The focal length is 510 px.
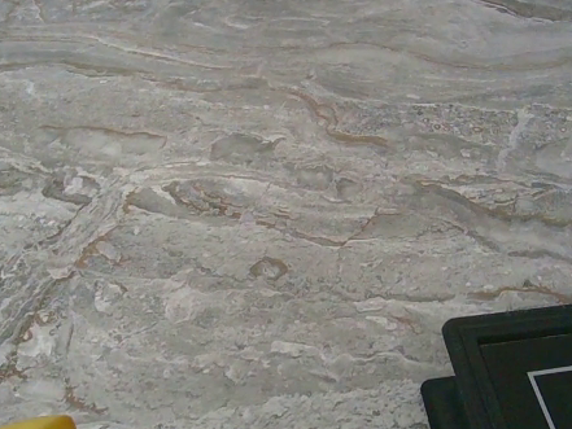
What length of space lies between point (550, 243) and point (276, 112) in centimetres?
15.2

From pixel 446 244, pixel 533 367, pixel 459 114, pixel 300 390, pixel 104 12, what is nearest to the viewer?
pixel 533 367

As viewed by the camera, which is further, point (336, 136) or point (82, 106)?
point (82, 106)

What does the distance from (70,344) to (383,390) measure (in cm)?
11.2

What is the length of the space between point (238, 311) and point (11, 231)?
109 mm

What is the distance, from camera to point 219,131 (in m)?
0.266

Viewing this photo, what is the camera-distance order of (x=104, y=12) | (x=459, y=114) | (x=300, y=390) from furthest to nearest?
(x=104, y=12)
(x=459, y=114)
(x=300, y=390)

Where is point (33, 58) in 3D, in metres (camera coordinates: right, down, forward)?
(-0.152, -0.093, 0.323)

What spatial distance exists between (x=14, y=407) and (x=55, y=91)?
18.8cm

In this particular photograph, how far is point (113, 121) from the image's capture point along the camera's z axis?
0.277 metres

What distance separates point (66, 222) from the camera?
22.7 cm

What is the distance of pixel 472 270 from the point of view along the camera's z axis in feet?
0.650

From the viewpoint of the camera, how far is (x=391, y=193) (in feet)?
0.756

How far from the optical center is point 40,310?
0.642ft

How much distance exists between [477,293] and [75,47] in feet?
0.925

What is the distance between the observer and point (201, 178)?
0.796 ft

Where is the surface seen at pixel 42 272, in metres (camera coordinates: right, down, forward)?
(-0.097, 0.024, 0.208)

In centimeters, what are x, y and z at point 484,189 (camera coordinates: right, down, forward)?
(9.2, -1.1, 23.0)

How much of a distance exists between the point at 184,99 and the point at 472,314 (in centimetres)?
19.1

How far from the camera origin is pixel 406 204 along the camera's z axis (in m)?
0.225

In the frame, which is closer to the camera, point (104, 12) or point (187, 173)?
point (187, 173)

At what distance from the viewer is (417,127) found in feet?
0.863

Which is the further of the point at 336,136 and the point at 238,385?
the point at 336,136
